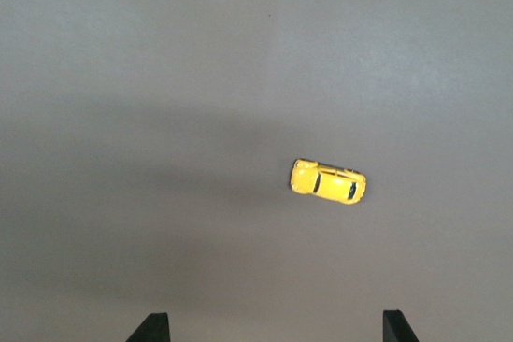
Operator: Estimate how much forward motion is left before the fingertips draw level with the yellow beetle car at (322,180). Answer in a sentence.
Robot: Ignoring sideways offset, the yellow beetle car at (322,180) is ahead of the fingertips along the tool axis by 32.7 cm.
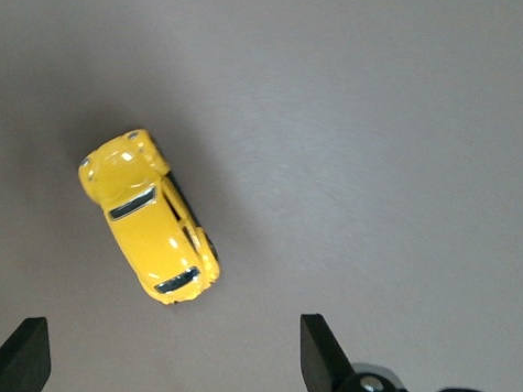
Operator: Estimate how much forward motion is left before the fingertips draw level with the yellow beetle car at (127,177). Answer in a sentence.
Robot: Ignoring sideways offset, the yellow beetle car at (127,177) is ahead of the fingertips along the tool axis by 6.4 cm.
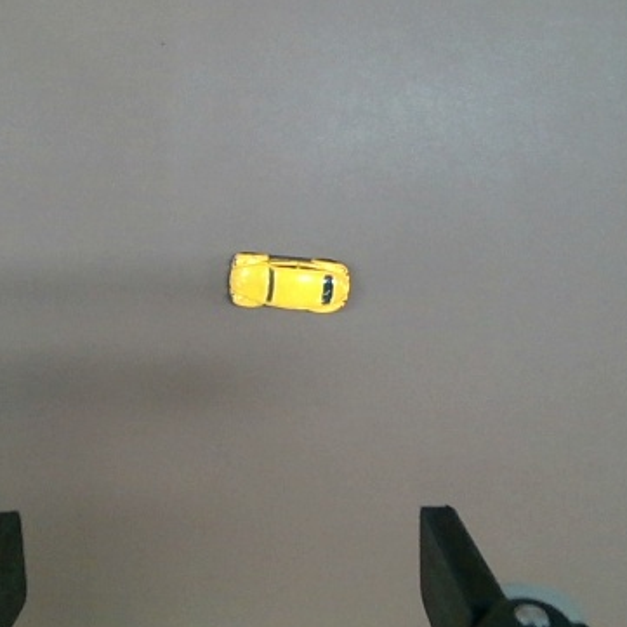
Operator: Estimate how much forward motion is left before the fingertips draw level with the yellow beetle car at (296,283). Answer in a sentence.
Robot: Ignoring sideways offset, the yellow beetle car at (296,283) is ahead of the fingertips along the tool axis by 40.9 cm.
